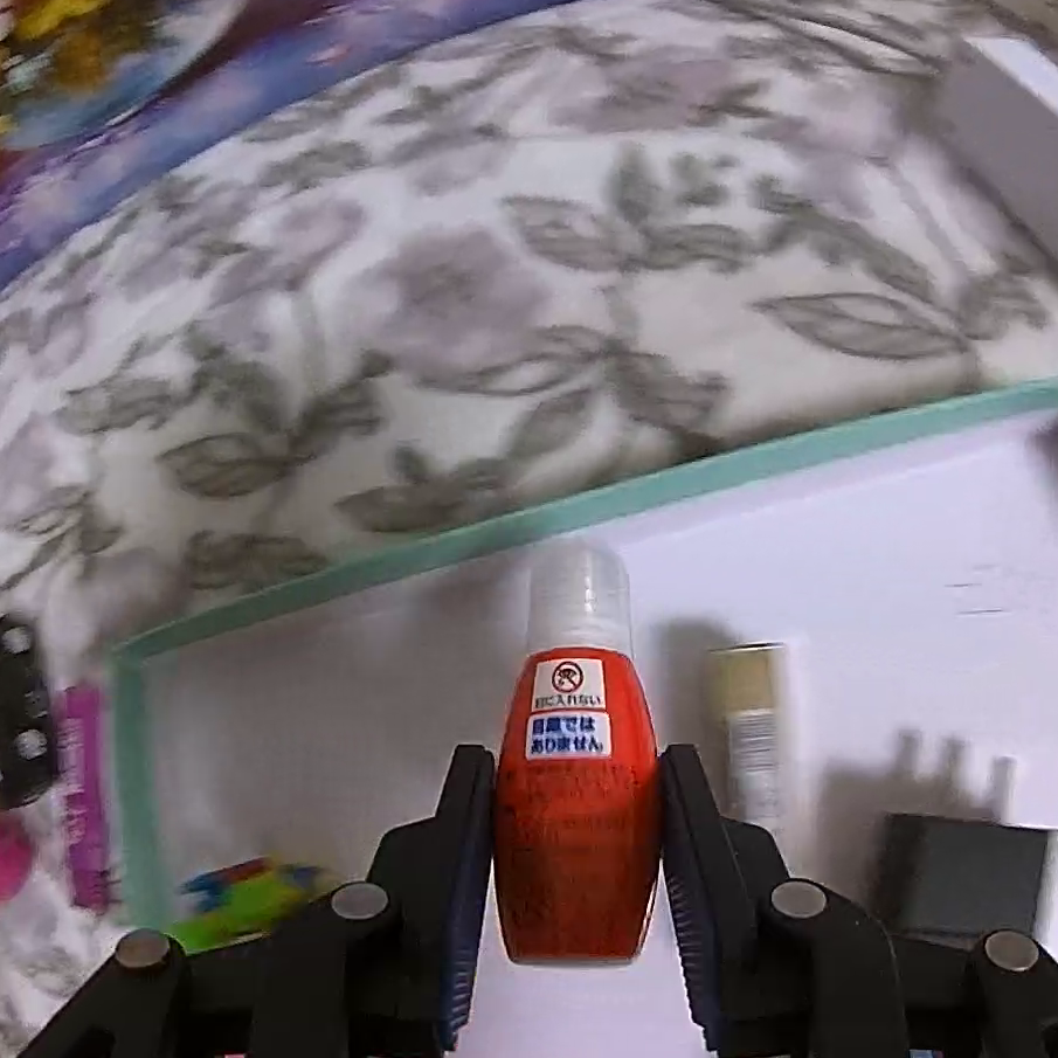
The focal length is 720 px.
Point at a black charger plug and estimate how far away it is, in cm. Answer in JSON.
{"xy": [962, 872], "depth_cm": 12.4}
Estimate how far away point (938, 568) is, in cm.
16.6
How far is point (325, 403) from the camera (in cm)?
22.1
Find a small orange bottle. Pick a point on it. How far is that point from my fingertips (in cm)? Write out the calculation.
Where the fingertips would meet: at (573, 779), depth ≈ 12.9 cm
Small orange bottle: at (571, 831), depth ≈ 10.4 cm
Ahead = object depth - fingertip depth = 10.4 - 12.9 = -2.5 cm
Right of the fingertips ≈ -0.1 cm
Down from the fingertips ≈ 0.1 cm
Total distance = √(ahead² + right² + down²) = √((-2.5)² + (-0.1)² + 0.1²) = 2.5 cm
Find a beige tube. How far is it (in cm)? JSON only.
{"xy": [751, 727], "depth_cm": 14.9}
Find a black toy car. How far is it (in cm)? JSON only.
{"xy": [16, 714], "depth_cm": 19.6}
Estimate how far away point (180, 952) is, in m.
0.067
